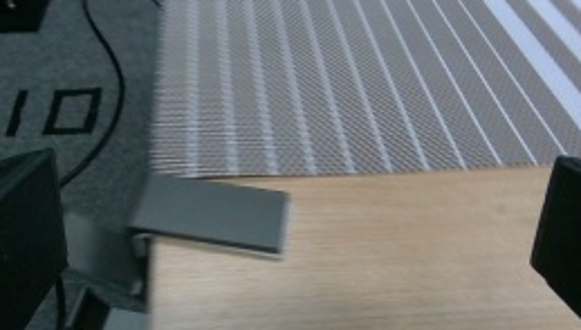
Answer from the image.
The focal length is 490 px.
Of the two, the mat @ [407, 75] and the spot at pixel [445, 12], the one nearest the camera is the mat @ [407, 75].
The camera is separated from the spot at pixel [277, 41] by 21 centimetres.
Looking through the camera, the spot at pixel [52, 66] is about 113 centimetres away.
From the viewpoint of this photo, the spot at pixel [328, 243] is 14 centimetres away.
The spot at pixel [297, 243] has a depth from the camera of 14 centimetres.
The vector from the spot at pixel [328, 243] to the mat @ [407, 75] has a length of 9 centimetres.
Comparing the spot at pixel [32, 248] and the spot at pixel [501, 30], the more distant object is the spot at pixel [501, 30].
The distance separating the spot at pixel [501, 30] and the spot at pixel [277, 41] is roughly 10 centimetres.
